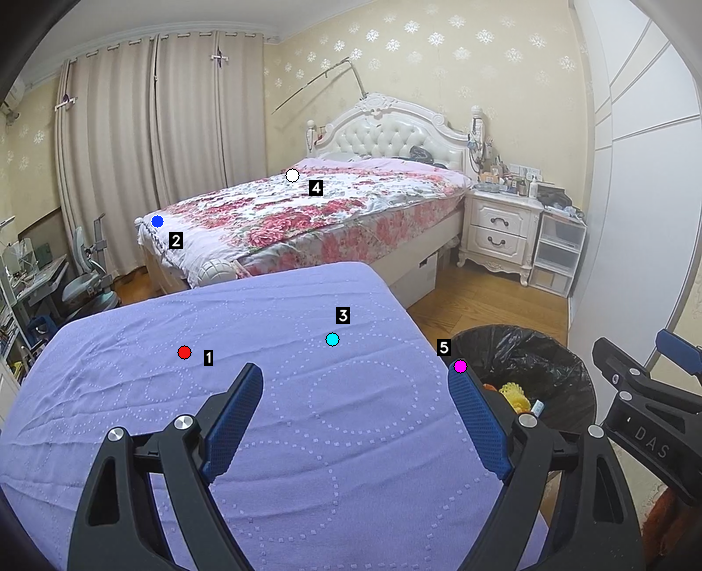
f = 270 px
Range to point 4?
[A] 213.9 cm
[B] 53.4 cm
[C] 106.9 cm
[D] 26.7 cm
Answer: A
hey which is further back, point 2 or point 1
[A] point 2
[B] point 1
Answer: A
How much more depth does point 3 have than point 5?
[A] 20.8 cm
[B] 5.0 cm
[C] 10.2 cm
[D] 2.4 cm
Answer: A
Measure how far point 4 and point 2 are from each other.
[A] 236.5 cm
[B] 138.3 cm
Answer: B
